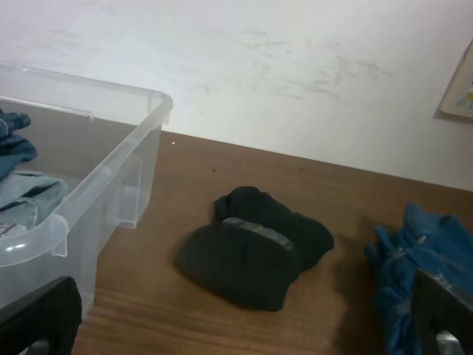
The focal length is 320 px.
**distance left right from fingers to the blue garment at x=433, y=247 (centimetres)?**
right: 21.7

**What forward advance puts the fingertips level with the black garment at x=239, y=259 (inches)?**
6.6

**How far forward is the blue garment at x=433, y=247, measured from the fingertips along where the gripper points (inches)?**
8.3

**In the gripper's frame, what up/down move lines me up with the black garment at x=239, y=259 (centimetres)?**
down: 12.4

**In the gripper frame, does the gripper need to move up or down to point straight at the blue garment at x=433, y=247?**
down

